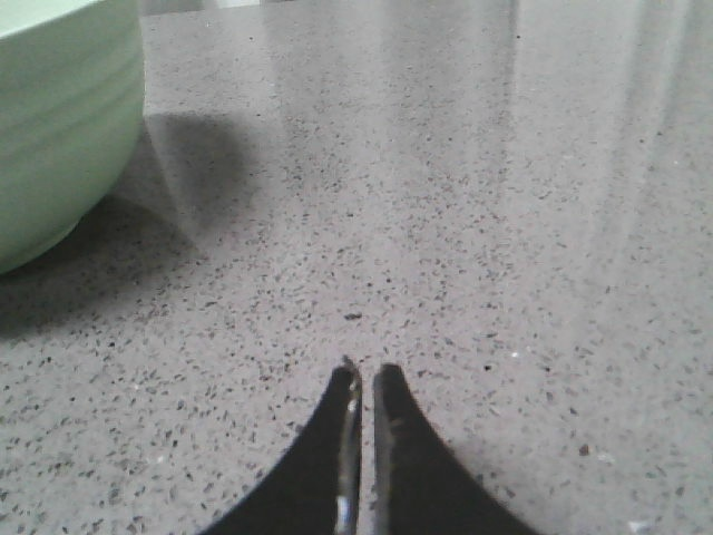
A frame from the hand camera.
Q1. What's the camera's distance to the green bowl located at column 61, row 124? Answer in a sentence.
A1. In camera coordinates, the green bowl located at column 61, row 124 has a depth of 182 mm.

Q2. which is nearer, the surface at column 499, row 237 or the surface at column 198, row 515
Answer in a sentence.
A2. Between the surface at column 499, row 237 and the surface at column 198, row 515, the one that comes first in depth is the surface at column 198, row 515.

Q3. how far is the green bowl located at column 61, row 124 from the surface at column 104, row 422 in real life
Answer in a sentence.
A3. The green bowl located at column 61, row 124 lies at a distance from the surface at column 104, row 422 of about 98 mm.

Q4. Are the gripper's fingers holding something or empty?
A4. Empty

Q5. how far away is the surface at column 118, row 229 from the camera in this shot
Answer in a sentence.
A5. The surface at column 118, row 229 is at a depth of 251 mm.

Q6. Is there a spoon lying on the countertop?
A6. No, there is no spoon on the countertop.

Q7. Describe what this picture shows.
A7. A speckled grey countertop with part of a pale green bowl at the left edge and the dark tips of a gripper at the bottom.

